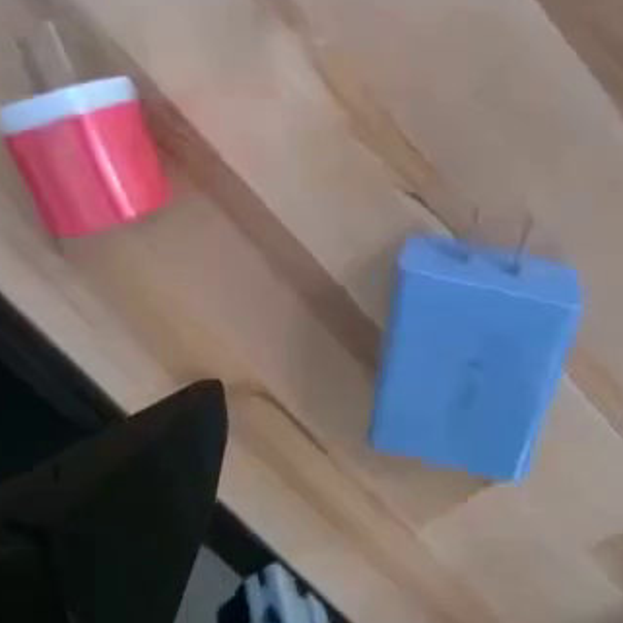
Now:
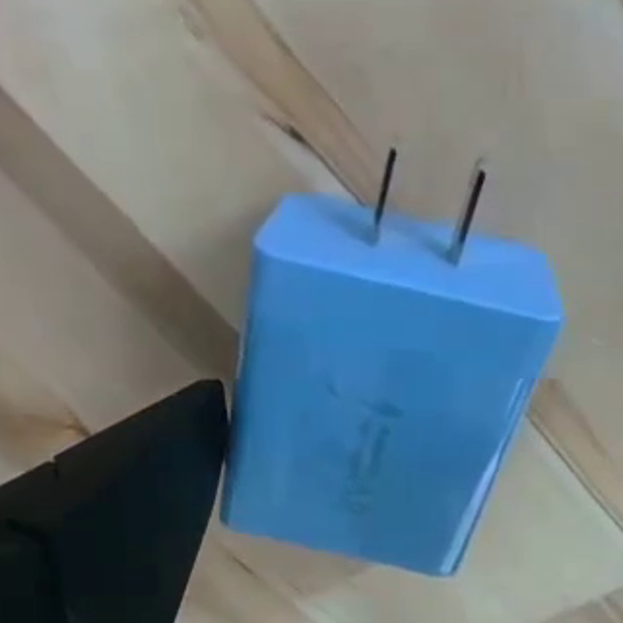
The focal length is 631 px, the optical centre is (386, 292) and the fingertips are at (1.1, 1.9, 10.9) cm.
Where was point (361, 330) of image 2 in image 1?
[464, 314]
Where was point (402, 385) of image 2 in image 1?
[489, 347]
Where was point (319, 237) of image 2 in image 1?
[433, 260]
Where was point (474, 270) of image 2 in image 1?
[529, 278]
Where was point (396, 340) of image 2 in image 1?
[484, 319]
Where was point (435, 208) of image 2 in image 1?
[503, 240]
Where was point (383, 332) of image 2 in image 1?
[476, 314]
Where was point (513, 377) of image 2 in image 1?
[554, 346]
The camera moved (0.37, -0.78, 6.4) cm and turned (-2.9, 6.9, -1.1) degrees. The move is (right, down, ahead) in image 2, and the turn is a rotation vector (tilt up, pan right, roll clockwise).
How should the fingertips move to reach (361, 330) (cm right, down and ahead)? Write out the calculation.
Same point in image 1: (464, 314)
Lens distortion: small
Without the rotation = (464, 314) rotated by (2.9, -6.9, 1.1) degrees = (387, 283)
Parallax in y = 283 − 330 = -47 px
Pixels from centre = 283 − 292 = -9 px
Depth = (focal length × move down − pixels from centre × move ahead) / parallax = (631 × (-0.78) − (-9) × 6.4) / (-47) = (-492.18 − (-57.6)) / (-47) = -434.58 / (-47) = 9.2 cm
Right of the camera = (x − centre x) × depth / focal length = (361 − 386) × 9.2 / 631 = -0.4 cm
Down from the camera = (y − centre y) × depth / focal length = (330 − 292) × 9.2 / 631 = 0.6 cm
From the fingertips = (right, down, depth) − fingertips = (-0.4, 0.6, 9.2) − (1.1, 1.9, 10.9) = (-1.5, -1.3, -1.7) cm
If I closed now, would that point be between the fingertips? no
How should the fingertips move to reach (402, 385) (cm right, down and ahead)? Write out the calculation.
Same point in image 1: (489, 347)
Lens distortion: small
Without the rotation = (489, 347) rotated by (2.9, -6.9, 1.1) degrees = (411, 316)
Parallax in y = 316 − 385 = -69 px
Pixels from centre = 316 − 292 = 24 px
Depth = (focal length × move down − pixels from centre × move ahead) / parallax = (631 × (-0.78) − 24 × 6.4) / (-69) = (-492.18 − 153.6) / (-69) = -645.78 / (-69) = 9.4 cm
Right of the camera = (x − centre x) × depth / focal length = (402 − 386) × 9.4 / 631 = 0.2 cm
Down from the camera = (y − centre y) × depth / focal length = (385 − 292) × 9.4 / 631 = 1.4 cm
From the fingertips = (right, down, depth) − fingertips = (0.2, 1.4, 9.4) − (1.1, 1.9, 10.9) = (-0.9, -0.5, -1.5) cm
If I closed now, would that point be between the fingertips? yes
